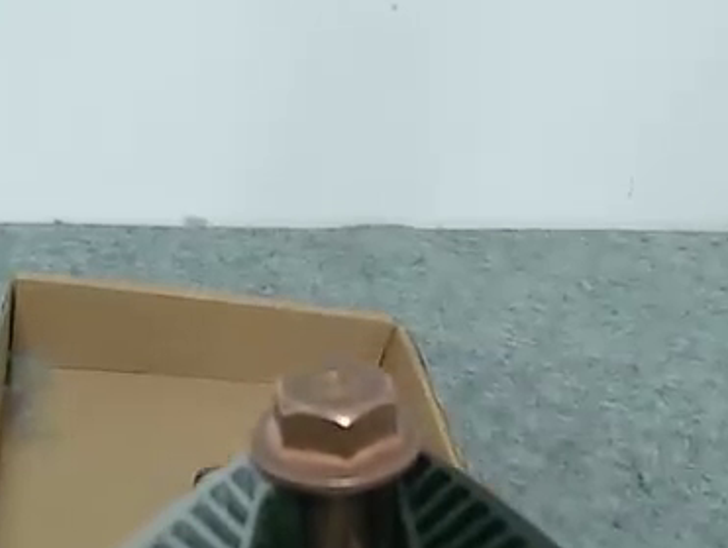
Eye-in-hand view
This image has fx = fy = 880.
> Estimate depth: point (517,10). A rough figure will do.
52cm.
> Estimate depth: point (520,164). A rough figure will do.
59cm.
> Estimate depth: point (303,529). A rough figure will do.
11cm.
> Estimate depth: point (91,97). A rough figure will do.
46cm.
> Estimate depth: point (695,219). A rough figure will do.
68cm.
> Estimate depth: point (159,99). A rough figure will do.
48cm.
